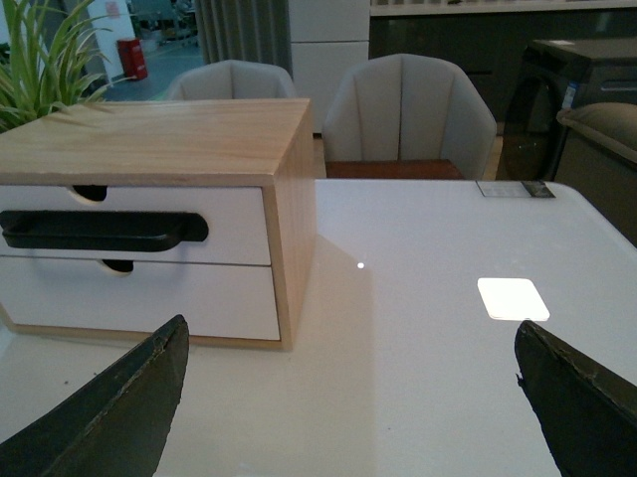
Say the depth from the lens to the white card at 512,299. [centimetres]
That's 52.3 centimetres.

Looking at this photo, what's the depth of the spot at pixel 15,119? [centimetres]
Estimated at 58.2 centimetres.

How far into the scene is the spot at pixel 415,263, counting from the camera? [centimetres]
The depth is 59.4 centimetres.

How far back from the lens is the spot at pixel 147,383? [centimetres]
The spot at pixel 147,383 sits about 7.9 centimetres away.

